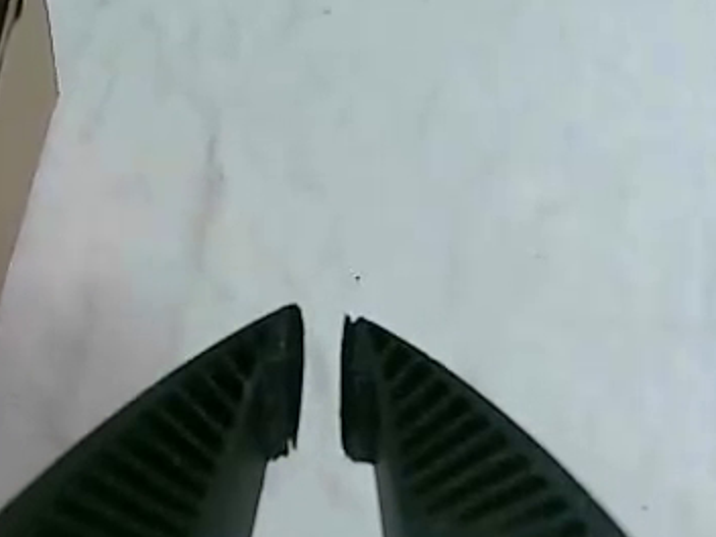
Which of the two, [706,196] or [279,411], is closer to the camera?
[279,411]

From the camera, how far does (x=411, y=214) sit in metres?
0.223

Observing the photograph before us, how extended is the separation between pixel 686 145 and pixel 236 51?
124mm

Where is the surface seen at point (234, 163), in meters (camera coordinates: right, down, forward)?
(-0.030, -0.025, 0.221)

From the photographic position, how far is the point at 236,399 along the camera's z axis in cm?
11.7

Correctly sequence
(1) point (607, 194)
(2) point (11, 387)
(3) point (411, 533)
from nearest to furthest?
(3) point (411, 533)
(2) point (11, 387)
(1) point (607, 194)

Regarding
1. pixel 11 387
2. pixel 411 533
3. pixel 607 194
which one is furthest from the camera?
pixel 607 194

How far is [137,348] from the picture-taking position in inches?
7.66

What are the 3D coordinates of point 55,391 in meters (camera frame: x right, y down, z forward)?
(-0.061, 0.025, 0.188)

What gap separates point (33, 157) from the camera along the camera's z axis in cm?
19.7

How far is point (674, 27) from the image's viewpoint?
270 millimetres

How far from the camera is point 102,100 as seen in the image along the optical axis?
0.730ft

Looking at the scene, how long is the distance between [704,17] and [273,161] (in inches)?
5.69

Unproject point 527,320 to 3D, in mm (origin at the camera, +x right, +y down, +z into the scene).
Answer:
(40, 12, 214)

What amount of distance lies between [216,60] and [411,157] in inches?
2.21

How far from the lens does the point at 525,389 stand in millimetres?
206

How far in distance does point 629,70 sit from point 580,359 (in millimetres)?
94

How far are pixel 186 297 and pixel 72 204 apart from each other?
0.113 ft

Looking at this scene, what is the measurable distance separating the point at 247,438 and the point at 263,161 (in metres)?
0.118

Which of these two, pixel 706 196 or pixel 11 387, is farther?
pixel 706 196

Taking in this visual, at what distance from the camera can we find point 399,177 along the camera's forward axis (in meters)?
0.227

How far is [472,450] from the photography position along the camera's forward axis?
0.105 metres

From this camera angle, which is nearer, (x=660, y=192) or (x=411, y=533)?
(x=411, y=533)
